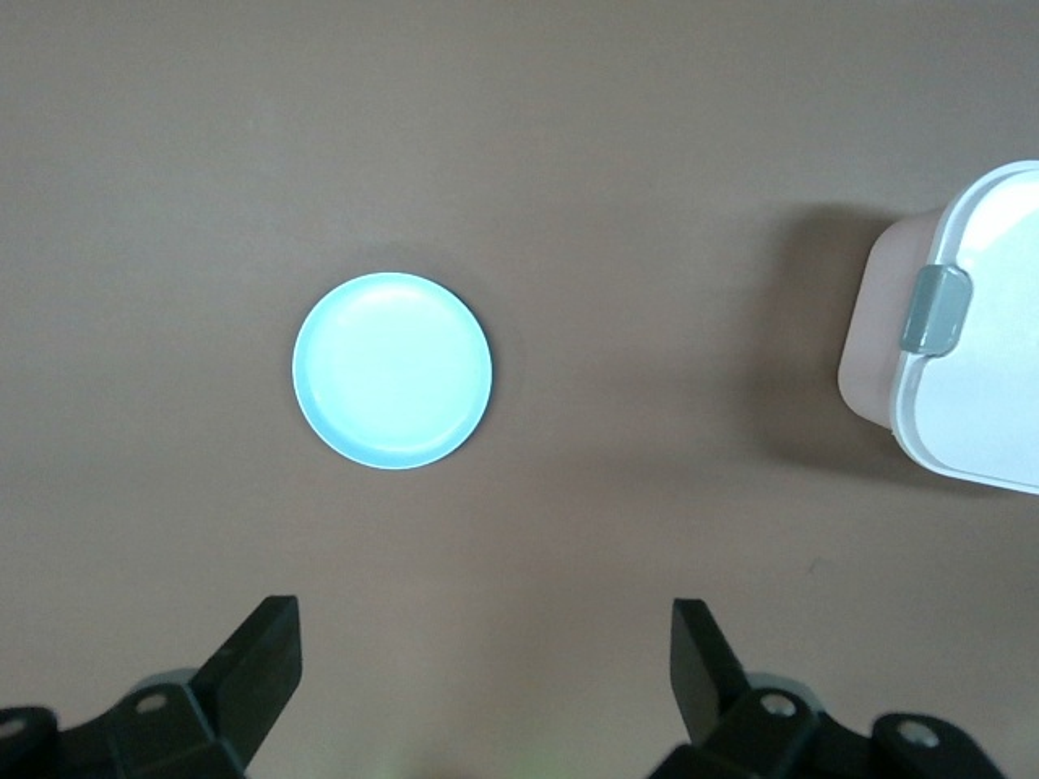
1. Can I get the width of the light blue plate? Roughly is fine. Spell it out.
One hundred eighty-five millimetres.
